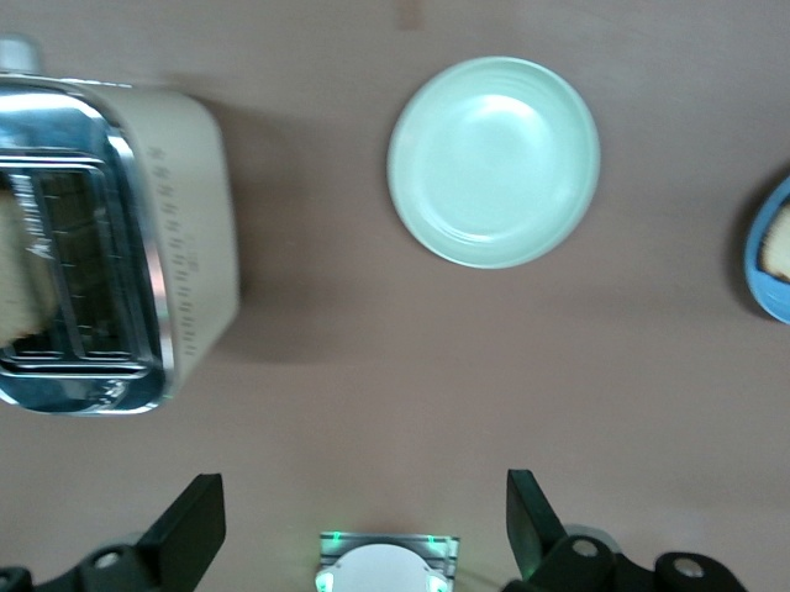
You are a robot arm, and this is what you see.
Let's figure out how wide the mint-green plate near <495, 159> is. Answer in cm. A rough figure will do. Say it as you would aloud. twenty-one centimetres
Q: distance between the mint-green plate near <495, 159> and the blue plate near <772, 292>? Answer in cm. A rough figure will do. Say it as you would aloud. thirty-four centimetres
